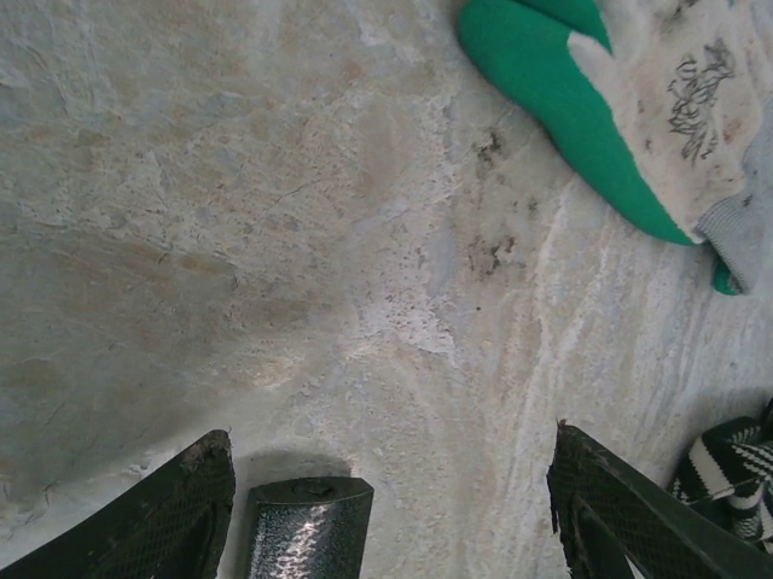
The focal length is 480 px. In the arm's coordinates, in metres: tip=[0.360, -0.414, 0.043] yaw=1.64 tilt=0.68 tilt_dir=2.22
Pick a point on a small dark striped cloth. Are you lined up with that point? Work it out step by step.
Small dark striped cloth: at (722, 479)
Spot straight below the gripper: (319, 406)
Error right in the image ~ 0.185 m
Error up in the image ~ -0.067 m
Image right, in the arm's axes = (cos(yaw), sin(yaw)) = (cos(1.64), sin(1.64)) = (-0.069, 0.998)
Image up, in the arm's axes = (-sin(yaw), cos(yaw)) = (-0.998, -0.069)
Move = error right * image right + error up * image up = 0.185 * (-0.069, 0.998) + (-0.067) * (-0.998, -0.069) = (0.054, 0.189) m
Target = tip + move = (0.360, -0.414) + (0.054, 0.189) = (0.414, -0.225) m
Length of the move = sqrt(0.054**2 + 0.189**2) = 0.197 m
Lined up (within 0.02 m)? 0.197 >= 0.02, so no
